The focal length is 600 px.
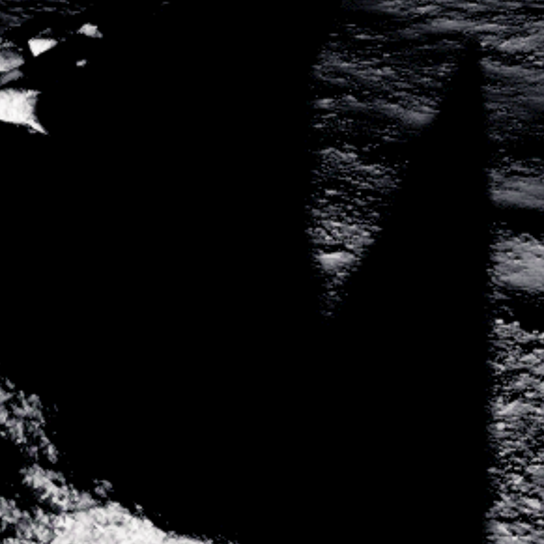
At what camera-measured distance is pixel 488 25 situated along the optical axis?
28.6 ft

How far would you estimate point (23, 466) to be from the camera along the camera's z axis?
2206mm

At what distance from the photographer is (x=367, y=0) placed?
9743 millimetres

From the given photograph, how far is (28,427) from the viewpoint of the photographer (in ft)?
7.42

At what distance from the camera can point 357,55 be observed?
7.95 m

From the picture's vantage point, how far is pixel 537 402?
3.79 m

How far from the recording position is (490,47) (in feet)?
27.0
